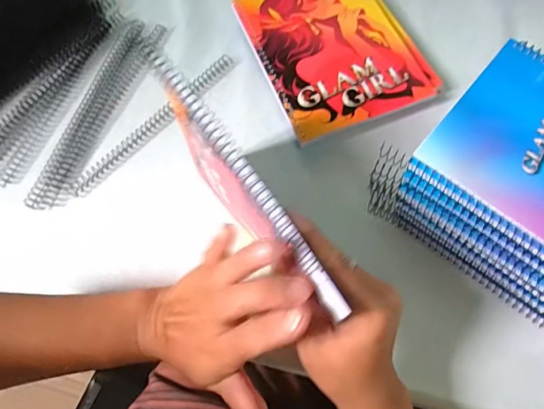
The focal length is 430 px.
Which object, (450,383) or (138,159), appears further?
(138,159)

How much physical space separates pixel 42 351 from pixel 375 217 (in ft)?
0.897

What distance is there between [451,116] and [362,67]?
0.133 metres

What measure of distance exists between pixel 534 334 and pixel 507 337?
0.93 inches

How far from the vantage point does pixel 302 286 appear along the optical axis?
22.7 centimetres

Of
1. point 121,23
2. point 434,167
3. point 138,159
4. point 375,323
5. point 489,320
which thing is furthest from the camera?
point 121,23

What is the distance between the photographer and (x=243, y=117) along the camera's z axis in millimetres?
447

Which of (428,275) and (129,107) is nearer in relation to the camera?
(428,275)

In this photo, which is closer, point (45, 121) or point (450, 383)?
point (450, 383)

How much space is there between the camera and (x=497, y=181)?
0.306 m

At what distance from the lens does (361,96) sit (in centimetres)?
41.5

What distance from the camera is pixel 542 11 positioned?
46.9 centimetres

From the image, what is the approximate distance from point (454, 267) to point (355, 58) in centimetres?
22.8

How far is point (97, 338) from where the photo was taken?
0.295 metres

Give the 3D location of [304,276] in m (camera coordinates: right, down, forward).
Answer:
(0.018, 0.038, 0.229)

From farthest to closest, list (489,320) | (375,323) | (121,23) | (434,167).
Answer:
1. (121,23)
2. (489,320)
3. (434,167)
4. (375,323)

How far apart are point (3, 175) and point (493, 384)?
47.5 centimetres

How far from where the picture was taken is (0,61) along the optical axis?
459 mm

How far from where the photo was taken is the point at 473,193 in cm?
30.5

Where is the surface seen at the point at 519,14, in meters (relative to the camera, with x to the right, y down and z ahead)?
(0.284, -0.217, 0.471)

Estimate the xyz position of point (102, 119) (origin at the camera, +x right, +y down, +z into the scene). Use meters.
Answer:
(-0.173, -0.087, 0.450)

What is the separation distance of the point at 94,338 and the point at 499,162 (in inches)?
12.32

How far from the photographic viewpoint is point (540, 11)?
18.50 inches
